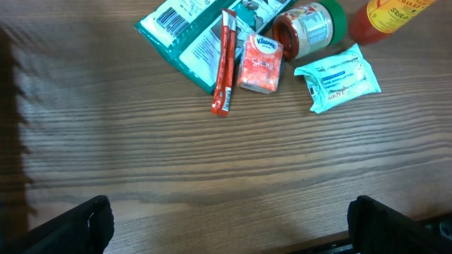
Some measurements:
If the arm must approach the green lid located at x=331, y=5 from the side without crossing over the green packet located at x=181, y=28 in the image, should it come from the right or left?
right
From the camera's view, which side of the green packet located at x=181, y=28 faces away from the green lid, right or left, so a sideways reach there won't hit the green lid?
left
